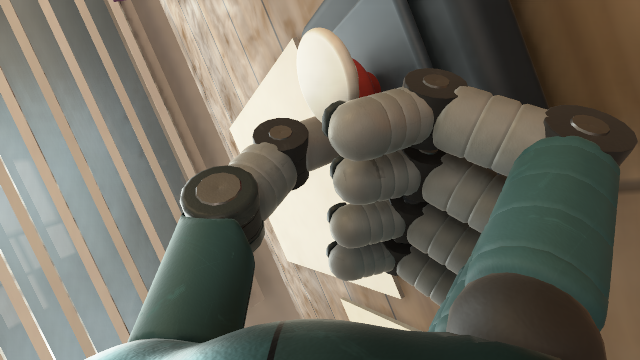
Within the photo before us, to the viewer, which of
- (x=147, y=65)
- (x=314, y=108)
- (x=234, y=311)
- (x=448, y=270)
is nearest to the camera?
(x=234, y=311)

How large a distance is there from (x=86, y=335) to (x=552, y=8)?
120.5 cm

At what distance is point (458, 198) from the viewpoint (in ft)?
0.31

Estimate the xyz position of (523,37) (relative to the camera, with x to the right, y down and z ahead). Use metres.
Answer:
(0.075, -0.053, 0.126)

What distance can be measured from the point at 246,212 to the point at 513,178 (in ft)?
0.22

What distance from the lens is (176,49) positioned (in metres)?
1.26

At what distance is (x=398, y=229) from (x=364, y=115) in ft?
0.18

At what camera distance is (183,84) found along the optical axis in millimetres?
1258

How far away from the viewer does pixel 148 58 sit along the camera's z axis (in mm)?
1111

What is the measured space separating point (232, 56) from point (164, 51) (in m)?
1.03

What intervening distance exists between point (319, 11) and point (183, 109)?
1195mm

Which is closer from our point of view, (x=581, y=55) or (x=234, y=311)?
(x=234, y=311)

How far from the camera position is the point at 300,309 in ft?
1.96

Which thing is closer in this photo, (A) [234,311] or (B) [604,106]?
(A) [234,311]

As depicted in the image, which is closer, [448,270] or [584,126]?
[584,126]

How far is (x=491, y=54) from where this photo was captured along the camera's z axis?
11.4 cm

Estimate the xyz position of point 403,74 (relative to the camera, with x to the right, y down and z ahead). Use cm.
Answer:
(3.4, -4.2, 13.7)

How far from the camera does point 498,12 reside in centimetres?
11.6

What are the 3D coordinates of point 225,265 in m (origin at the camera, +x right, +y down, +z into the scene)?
(-0.024, 0.021, 0.085)

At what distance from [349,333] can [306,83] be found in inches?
3.13

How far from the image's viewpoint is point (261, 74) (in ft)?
1.12

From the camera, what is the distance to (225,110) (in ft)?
1.65

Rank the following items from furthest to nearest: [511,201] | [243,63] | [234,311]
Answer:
[243,63]
[234,311]
[511,201]
